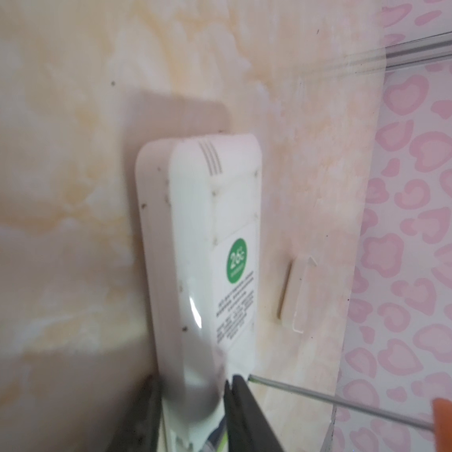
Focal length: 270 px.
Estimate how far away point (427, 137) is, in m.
0.532
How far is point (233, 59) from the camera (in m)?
0.110
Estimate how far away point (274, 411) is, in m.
0.227
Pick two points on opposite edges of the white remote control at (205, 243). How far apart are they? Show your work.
True size ≈ 9.6 cm
Endpoints: (195, 136), (222, 418)
Size in the image = √((222 − 195)² + (418 − 136)²) = 283 px
